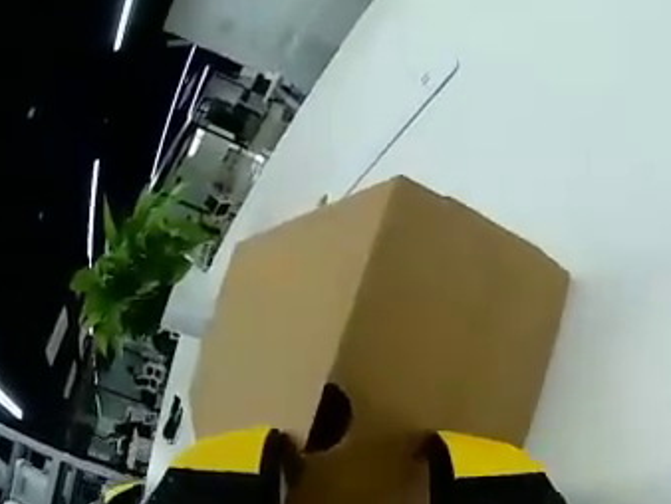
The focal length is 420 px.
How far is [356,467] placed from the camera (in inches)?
4.09

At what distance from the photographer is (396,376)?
112 mm

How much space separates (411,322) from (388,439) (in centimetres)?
3.4

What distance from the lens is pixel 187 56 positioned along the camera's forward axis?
4899 mm

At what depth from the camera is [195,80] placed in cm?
507.0

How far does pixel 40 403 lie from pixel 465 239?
5.57m

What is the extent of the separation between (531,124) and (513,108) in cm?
2.6

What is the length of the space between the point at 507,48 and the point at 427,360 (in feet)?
0.83

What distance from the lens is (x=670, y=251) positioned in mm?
117

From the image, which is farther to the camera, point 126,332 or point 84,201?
point 84,201

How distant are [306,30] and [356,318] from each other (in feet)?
3.42

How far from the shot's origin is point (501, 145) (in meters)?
0.24

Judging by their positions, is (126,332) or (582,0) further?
(126,332)

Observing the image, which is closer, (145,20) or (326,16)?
(326,16)

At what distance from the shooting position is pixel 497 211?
0.22 metres

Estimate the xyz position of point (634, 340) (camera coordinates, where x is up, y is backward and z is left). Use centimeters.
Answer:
(-3.2, -12.0, -10.8)

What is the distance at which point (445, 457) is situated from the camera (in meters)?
0.10

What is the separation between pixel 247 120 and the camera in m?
5.17

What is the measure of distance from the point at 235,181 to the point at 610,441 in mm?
5309

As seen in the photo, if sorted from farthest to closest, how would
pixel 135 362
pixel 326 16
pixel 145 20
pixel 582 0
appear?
pixel 135 362 > pixel 145 20 > pixel 326 16 > pixel 582 0

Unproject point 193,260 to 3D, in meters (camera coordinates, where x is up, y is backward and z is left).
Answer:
(-0.018, -0.778, 0.275)

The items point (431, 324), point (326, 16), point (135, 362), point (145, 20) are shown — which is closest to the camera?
point (431, 324)

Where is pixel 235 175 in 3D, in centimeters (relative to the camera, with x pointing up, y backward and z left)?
(97.0, -513.9, 127.4)
